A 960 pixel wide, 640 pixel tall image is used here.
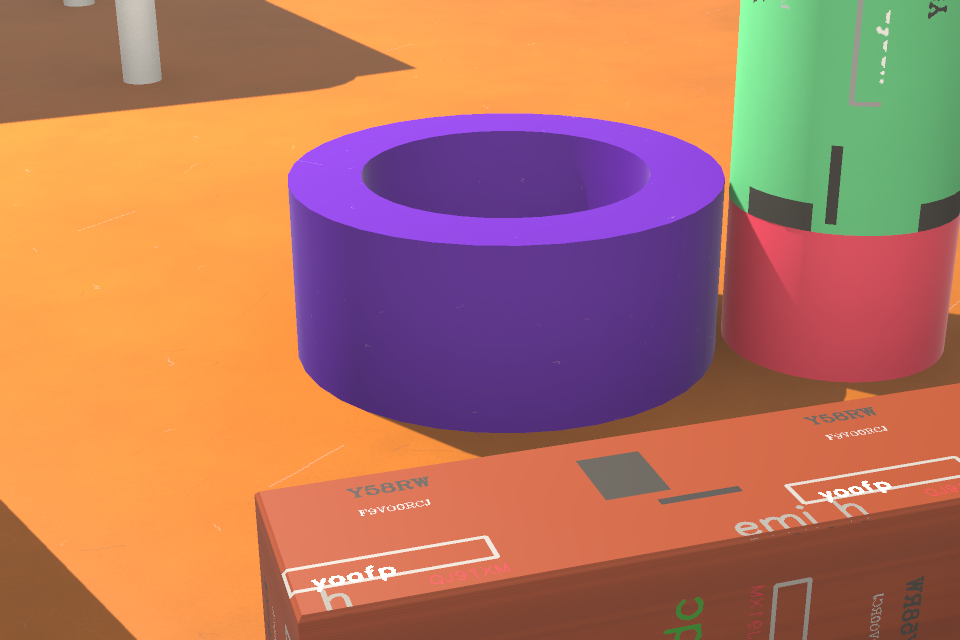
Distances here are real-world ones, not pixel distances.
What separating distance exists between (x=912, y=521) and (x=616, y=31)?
0.554 m

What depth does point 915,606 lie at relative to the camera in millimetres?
255

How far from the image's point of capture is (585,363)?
0.352 meters

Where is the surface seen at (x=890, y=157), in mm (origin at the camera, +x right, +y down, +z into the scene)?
(99, -39, 356)

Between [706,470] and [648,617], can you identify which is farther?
[706,470]

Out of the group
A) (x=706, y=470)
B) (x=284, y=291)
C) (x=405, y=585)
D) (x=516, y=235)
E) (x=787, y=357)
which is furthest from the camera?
(x=284, y=291)

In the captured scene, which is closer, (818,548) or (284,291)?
(818,548)

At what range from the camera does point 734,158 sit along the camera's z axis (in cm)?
38.6

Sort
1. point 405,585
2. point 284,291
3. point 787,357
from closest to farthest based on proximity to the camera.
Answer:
point 405,585 < point 787,357 < point 284,291

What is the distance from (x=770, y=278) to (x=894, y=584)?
14.0 cm

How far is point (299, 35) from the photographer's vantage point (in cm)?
76.6

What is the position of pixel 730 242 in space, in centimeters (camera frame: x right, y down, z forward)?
(6.7, -2.1, 39.4)

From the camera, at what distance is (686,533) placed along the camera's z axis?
0.785 ft

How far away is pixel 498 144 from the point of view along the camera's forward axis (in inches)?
16.76

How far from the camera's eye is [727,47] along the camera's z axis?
73.3 centimetres

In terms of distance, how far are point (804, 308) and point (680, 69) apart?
0.336 meters

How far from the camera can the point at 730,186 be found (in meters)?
0.391

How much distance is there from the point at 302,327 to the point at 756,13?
0.139 metres

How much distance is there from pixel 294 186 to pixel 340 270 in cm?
3.3

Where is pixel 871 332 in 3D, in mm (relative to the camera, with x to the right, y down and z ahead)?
(99, 3, 375)

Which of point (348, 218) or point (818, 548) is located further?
point (348, 218)

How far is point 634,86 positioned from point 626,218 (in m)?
0.322

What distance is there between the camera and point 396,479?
25.6 cm
